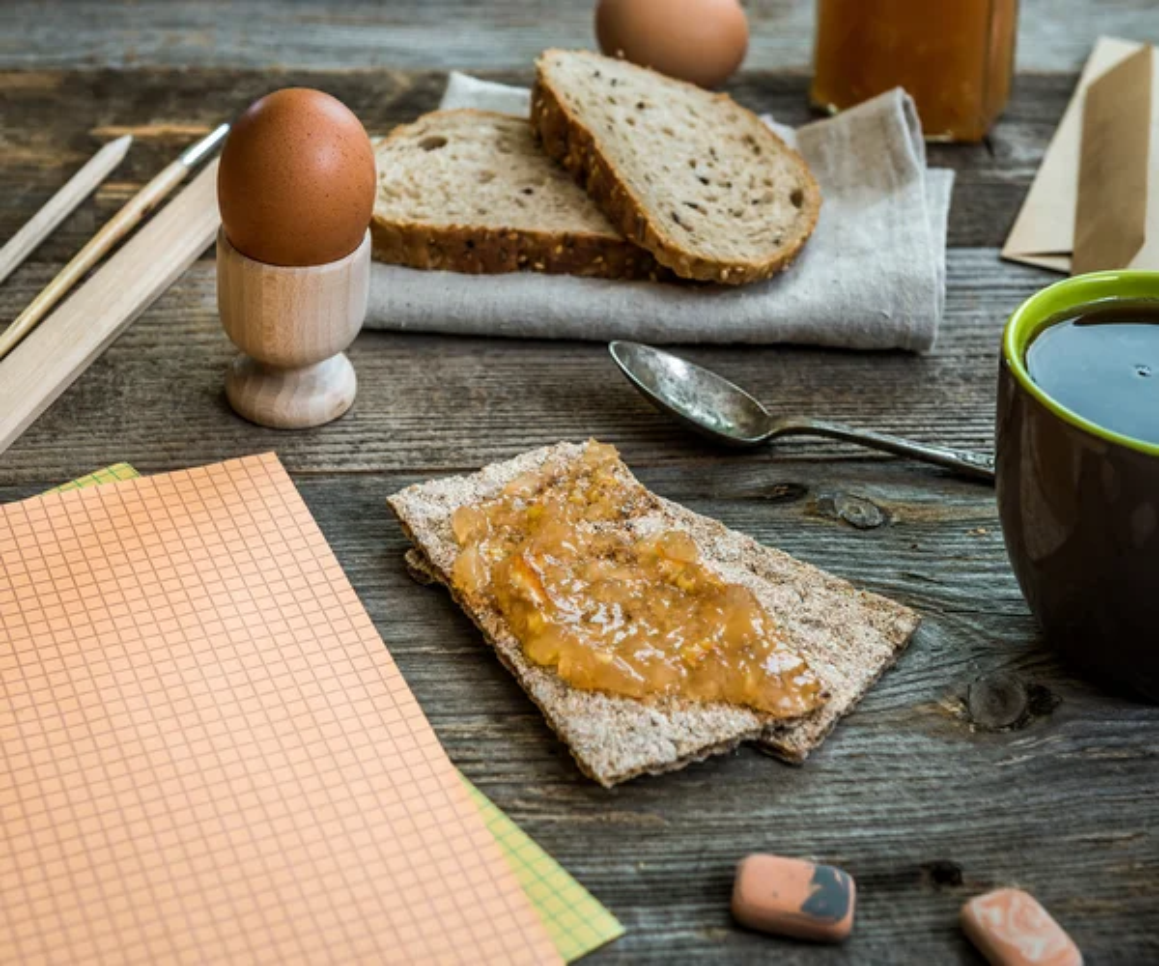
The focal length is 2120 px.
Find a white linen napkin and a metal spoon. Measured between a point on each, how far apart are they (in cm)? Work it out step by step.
White linen napkin: at (800, 306), depth ~ 69.6 cm
Metal spoon: at (752, 416), depth ~ 64.8 cm
Difference across the image ~ 4.3 cm
Depth difference = 69.6 - 64.8 = 4.8 cm
Total distance = sqrt(difference across the image**2 + depth difference**2) = sqrt(4.3**2 + 4.8**2) = 6.4 cm
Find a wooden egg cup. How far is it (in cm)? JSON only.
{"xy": [292, 335], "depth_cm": 61.9}
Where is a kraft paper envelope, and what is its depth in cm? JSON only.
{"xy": [1061, 174], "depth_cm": 79.6}
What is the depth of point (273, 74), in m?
0.868
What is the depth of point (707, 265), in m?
0.696
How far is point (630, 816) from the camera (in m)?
0.523
